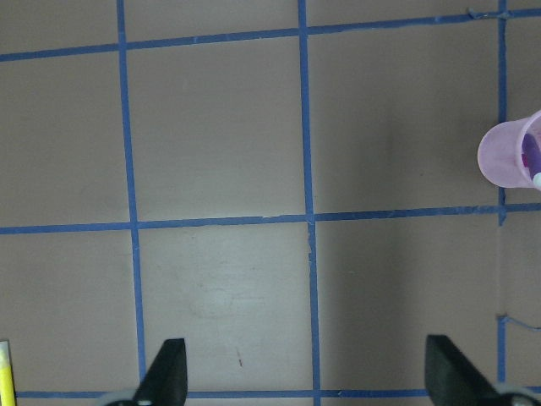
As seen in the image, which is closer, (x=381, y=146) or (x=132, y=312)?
(x=381, y=146)

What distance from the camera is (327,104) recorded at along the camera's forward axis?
1.660 feet

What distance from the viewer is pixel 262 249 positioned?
1.722 feet

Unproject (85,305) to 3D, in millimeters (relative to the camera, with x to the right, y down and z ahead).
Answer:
(-263, 142, 551)

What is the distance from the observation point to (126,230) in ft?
1.769

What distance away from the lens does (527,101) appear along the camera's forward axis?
485 millimetres

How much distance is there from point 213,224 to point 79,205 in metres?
0.189

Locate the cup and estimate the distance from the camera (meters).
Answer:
(503,161), 0.431 meters

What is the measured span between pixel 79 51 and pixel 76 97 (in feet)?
0.205

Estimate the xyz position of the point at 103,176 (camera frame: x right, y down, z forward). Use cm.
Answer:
(-23.2, -3.9, 53.8)

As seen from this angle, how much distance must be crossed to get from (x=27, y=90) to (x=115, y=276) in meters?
0.284

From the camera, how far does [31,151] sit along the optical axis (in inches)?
21.44

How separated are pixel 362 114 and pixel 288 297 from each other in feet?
0.847

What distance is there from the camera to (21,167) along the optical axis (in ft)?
1.795

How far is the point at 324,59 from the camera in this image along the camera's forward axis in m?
0.503

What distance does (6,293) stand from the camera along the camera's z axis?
1.839 ft
